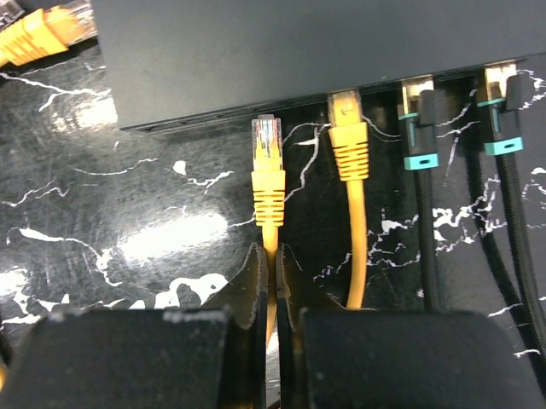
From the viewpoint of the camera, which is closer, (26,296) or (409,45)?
(409,45)

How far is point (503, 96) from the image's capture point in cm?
12.9

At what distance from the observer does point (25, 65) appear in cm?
14.1

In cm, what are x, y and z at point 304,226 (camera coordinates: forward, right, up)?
(15.2, 1.3, -0.8)

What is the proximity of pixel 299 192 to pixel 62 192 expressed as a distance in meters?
0.107

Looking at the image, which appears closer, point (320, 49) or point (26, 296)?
point (320, 49)

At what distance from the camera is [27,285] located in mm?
155

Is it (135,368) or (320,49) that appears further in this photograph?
(320,49)

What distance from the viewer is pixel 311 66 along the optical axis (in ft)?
0.390

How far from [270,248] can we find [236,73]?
0.067m

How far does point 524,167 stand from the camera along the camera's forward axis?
14.9 centimetres

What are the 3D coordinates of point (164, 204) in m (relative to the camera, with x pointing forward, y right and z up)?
(0.150, -0.050, 0.002)

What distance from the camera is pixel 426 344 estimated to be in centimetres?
3.2

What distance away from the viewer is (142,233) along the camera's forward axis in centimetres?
15.2

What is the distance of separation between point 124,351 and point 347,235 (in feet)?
0.427

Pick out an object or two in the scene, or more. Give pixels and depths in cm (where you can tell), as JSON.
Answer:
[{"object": "plug", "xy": [267, 141], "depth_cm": 13.0}, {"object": "switch port", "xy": [267, 109]}]

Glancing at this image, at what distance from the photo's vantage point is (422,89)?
12.6 cm

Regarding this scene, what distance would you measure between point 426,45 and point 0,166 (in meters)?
0.183
